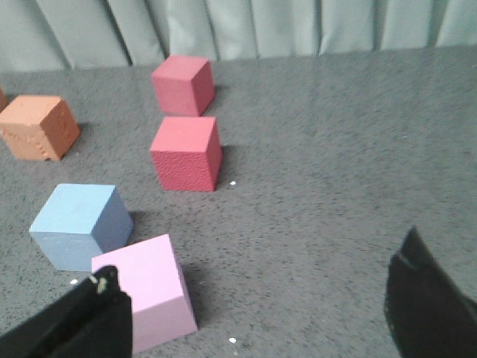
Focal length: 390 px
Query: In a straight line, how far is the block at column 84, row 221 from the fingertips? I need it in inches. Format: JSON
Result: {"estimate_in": 10.7}
